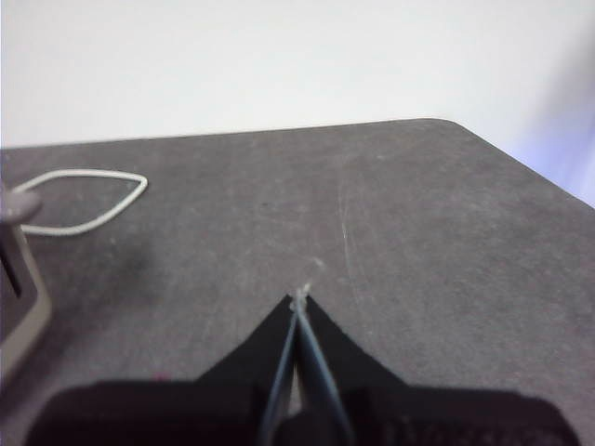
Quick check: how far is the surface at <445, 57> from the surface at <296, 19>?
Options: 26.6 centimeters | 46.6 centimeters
26.6 centimeters
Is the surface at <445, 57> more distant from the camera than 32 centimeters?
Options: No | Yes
Yes
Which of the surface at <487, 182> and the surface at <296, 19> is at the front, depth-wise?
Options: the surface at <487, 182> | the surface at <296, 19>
the surface at <487, 182>
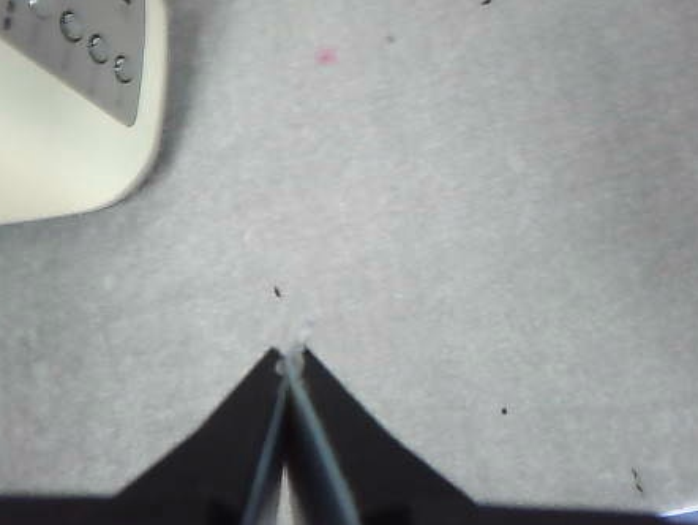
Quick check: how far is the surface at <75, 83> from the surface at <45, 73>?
1.9 centimeters
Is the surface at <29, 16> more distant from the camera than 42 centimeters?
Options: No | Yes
No
